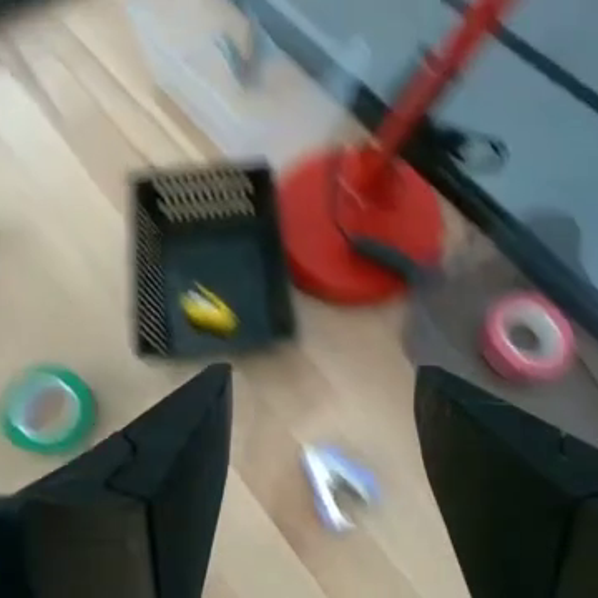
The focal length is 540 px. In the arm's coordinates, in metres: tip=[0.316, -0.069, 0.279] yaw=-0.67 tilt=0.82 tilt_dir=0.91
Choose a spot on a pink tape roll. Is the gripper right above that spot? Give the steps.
Pink tape roll: pixel (534, 359)
Going straight down, the gripper lands at: (298, 513)
Offset right in the image ≈ 0.174 m
Offset up in the image ≈ 0.102 m
Image right, in the arm's axes = (cos(yaw), sin(yaw)) = (cos(-0.67), sin(-0.67)) = (0.784, -0.621)
Image up, in the arm's axes = (-sin(yaw), cos(yaw)) = (0.621, 0.784)
Move = offset right × image right + offset up × image up = 0.174 × (0.784, -0.621) + 0.102 × (0.621, 0.784) = (0.200, -0.028) m
Goal = tip + move = (0.316, -0.069) + (0.200, -0.028) = (0.516, -0.097) m
Distance to move = √(0.200² + (-0.028)²) = 0.202 m
Lined up (within 0.02 m)? 0.202 ≥ 0.02, so no
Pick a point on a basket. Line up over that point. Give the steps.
Basket: pixel (205, 221)
Going straight down, the gripper lands at: (298, 513)
Offset right in the image ≈ -0.077 m
Offset up in the image ≈ 0.236 m
Image right, in the arm's axes = (cos(yaw), sin(yaw)) = (cos(-0.67), sin(-0.67)) = (0.784, -0.621)
Image up, in the arm's axes = (-sin(yaw), cos(yaw)) = (0.621, 0.784)
Move = offset right × image right + offset up × image up = -0.077 × (0.784, -0.621) + 0.236 × (0.621, 0.784) = (0.086, 0.233) m
Goal = tip + move = (0.316, -0.069) + (0.086, 0.233) = (0.402, 0.164) m
Distance to move = √(0.086² + 0.233²) = 0.248 m
Lined up before moving (within 0.02 m)? 0.248 ≥ 0.02, so no
